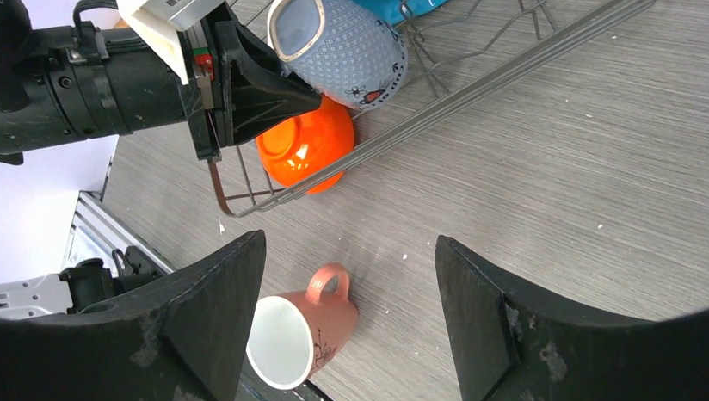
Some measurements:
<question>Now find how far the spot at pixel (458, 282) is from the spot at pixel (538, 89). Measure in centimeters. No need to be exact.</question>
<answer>27 centimeters.</answer>
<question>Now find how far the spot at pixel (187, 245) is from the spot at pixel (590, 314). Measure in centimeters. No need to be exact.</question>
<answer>58 centimeters.</answer>
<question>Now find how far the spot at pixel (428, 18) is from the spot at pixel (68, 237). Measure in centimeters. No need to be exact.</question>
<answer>80 centimeters.</answer>
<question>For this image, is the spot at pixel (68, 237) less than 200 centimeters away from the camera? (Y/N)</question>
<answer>Y.</answer>
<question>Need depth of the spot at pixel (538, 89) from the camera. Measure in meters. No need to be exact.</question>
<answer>0.32 meters.</answer>
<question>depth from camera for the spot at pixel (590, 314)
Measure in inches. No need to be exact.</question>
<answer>3 inches.</answer>
